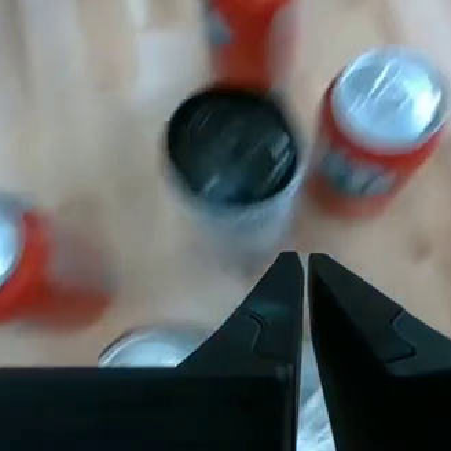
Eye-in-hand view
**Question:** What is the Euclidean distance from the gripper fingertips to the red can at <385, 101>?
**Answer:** 136 millimetres

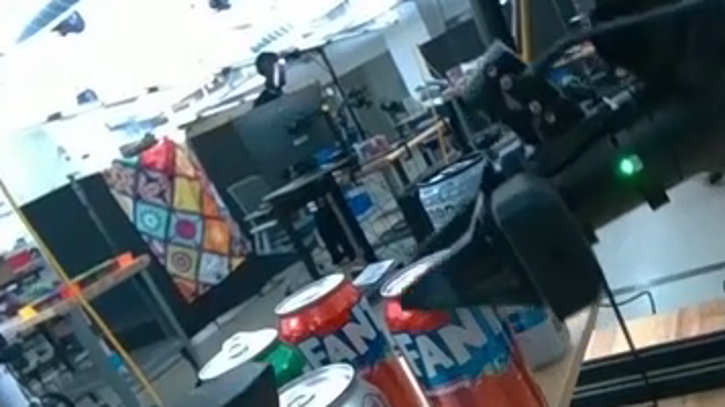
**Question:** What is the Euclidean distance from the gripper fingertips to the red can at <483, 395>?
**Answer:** 271 millimetres

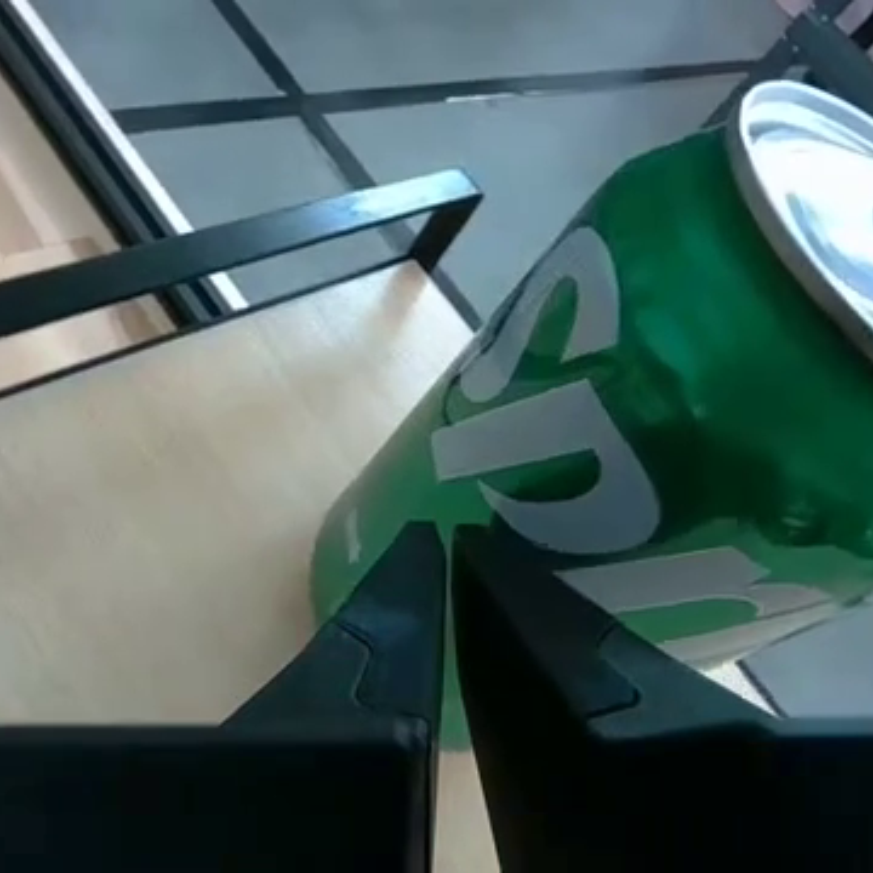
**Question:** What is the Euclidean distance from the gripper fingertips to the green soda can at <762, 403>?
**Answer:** 44 millimetres

